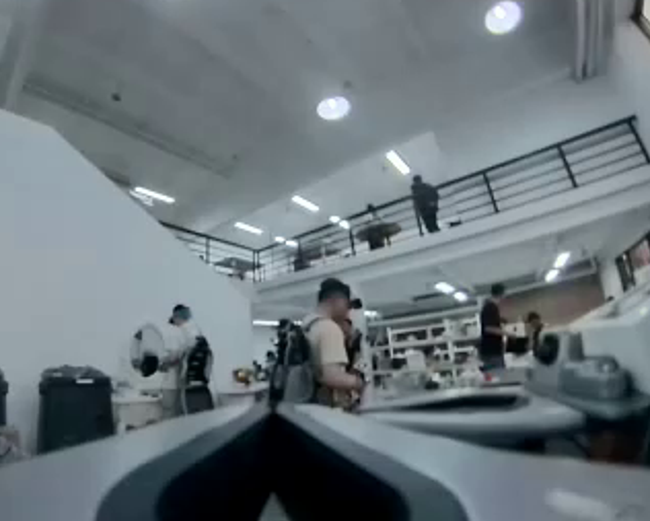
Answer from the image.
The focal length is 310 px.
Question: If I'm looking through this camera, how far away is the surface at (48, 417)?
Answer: 153 centimetres.

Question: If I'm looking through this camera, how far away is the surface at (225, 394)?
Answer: 349 centimetres.

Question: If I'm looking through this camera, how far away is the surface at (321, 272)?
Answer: 589 centimetres.

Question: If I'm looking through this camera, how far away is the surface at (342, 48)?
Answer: 468 centimetres.

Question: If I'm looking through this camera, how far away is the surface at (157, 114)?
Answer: 536 centimetres.

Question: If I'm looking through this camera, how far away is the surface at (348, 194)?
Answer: 922 centimetres.

